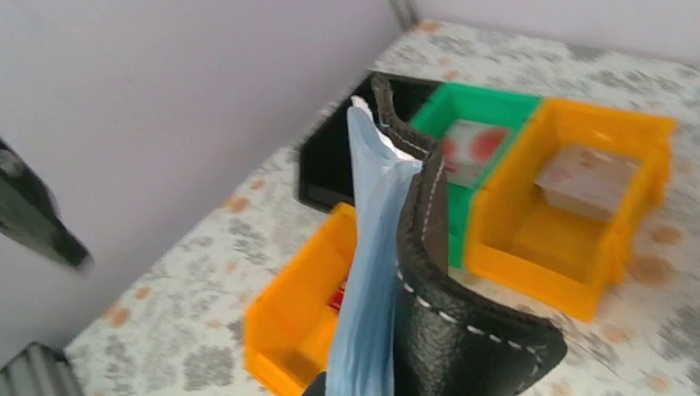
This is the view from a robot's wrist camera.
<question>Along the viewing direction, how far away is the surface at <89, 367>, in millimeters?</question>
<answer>635 mm</answer>
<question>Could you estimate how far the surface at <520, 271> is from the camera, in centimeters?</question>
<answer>42.8 cm</answer>
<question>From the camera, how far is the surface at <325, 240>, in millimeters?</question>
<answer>505 mm</answer>
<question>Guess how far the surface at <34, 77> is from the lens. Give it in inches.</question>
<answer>23.6 in</answer>
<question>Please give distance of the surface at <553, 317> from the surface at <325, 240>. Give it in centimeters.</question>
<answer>21.8 cm</answer>
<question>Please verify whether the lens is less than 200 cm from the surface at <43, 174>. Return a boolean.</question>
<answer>True</answer>
